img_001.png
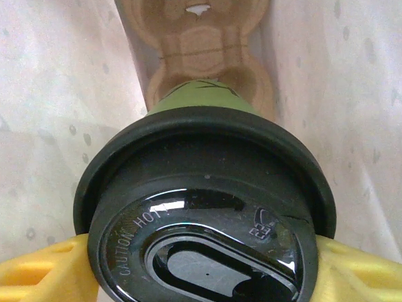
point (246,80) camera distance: 9in
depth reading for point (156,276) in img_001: 3in
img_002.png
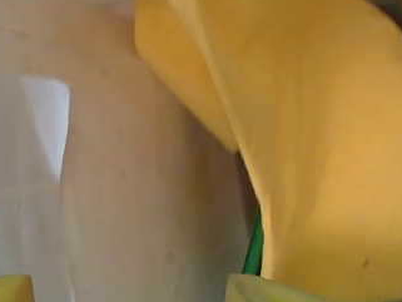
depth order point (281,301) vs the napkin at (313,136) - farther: the napkin at (313,136)
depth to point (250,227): 12in
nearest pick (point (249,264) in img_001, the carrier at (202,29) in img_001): point (249,264) in img_001
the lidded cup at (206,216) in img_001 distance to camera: 3in
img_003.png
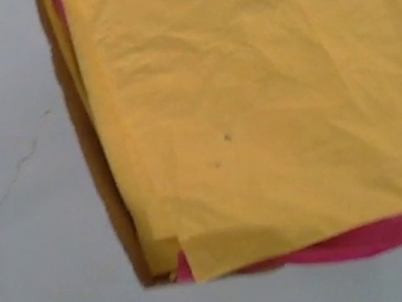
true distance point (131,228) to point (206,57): 3in
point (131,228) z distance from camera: 9in
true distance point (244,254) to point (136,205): 2in
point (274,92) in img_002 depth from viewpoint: 6in
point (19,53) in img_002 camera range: 6in
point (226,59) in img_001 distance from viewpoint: 9in
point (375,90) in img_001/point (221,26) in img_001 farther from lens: point (375,90) in img_001
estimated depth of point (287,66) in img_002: 6in
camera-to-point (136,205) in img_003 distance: 9in
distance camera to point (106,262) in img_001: 3in
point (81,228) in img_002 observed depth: 7in
